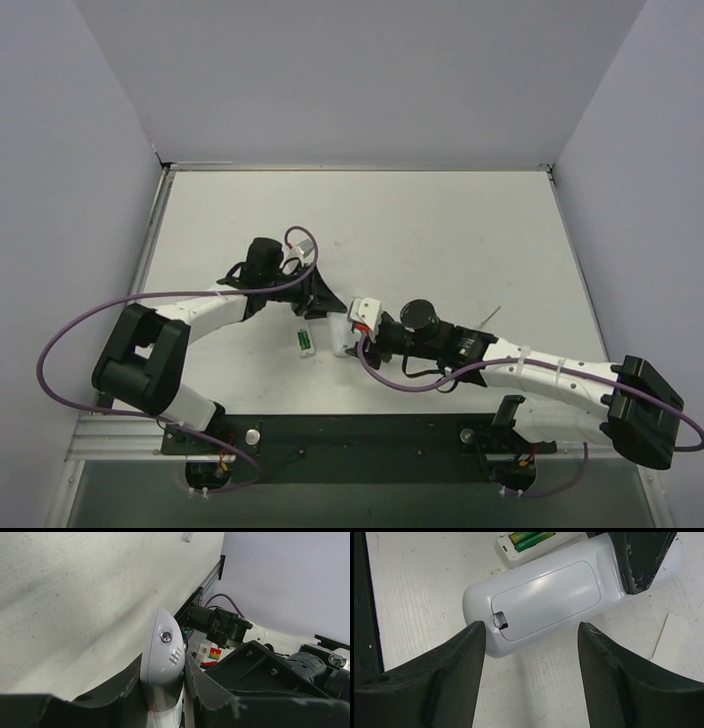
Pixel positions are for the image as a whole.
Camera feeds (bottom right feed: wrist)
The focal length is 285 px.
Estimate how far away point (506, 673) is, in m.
0.264
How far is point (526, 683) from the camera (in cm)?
26.4
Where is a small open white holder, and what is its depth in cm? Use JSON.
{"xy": [503, 544], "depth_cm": 28.1}
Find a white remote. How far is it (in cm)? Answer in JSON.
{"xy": [568, 593], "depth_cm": 15.7}
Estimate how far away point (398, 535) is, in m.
0.288
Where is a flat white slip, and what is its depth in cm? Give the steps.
Position in the image: (674, 636)
Edges: (659, 637), (682, 645)
Span in pixels = sqrt((682 - 659)**2 + (645 - 637)**2) = 24 px
True span ~ 2.6 cm
Distance = focal length * true span / span in pixels = 285 * 2.6 / 24 = 30.9 cm
